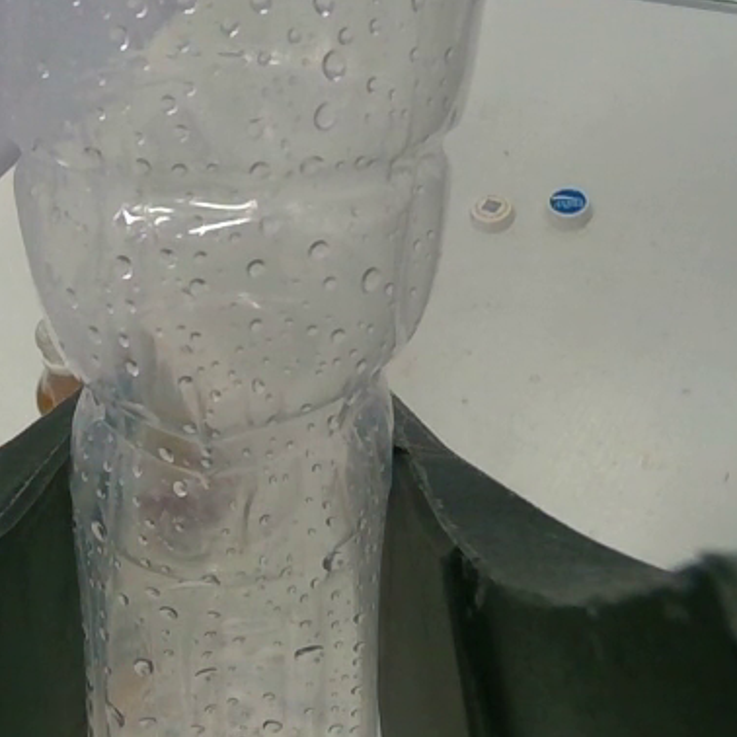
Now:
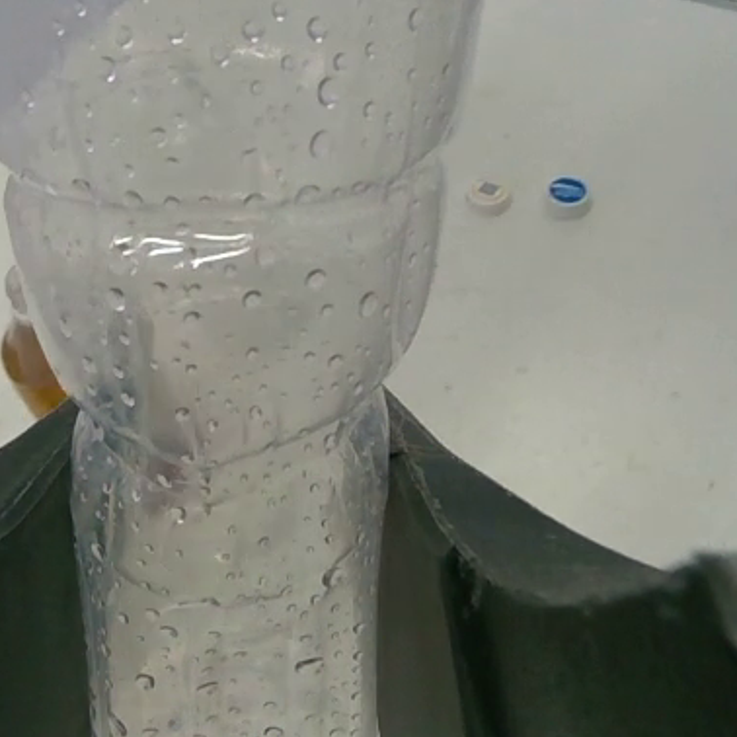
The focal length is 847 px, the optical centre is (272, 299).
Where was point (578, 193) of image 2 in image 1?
[578, 204]
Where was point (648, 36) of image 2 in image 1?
[638, 43]
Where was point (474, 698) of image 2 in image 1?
on the gripper
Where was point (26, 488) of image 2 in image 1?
on the gripper
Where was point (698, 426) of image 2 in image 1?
[709, 420]
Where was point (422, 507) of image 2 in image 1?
on the gripper
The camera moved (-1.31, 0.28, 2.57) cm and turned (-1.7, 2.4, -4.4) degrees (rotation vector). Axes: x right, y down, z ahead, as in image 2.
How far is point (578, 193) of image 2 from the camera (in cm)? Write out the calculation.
In image 1: (578, 204)
Lens distortion: small
With the camera's turn undone = (578, 204) rotated by (1.7, -2.4, 4.4) degrees = (547, 202)
Disparity in x = 547 - 578 = -31 px
Pixels from centre = 547 - 272 = 275 px
Depth = (focal length · move right - pixels from centre · move ahead) / disparity = (847 · (-1.31) - 275 · 2.57) / (-31) = (-1109.57 - 706.75) / (-31) = -1816.32 / (-31) = 58.6 cm
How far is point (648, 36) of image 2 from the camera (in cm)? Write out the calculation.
In image 1: (638, 43)
Lens distortion: small
With the camera's turn undone = (638, 43) rotated by (1.7, -2.4, 4.4) degrees = (619, 47)
Disparity in x = 619 - 648 = -29 px
Pixels from centre = 619 - 272 = 347 px
Depth = (focal length · move right - pixels from centre · move ahead) / disparity = (847 · (-1.31) - 347 · 2.57) / (-29) = (-1109.57 - 891.79) / (-29) = -2001.36 / (-29) = 69.0 cm
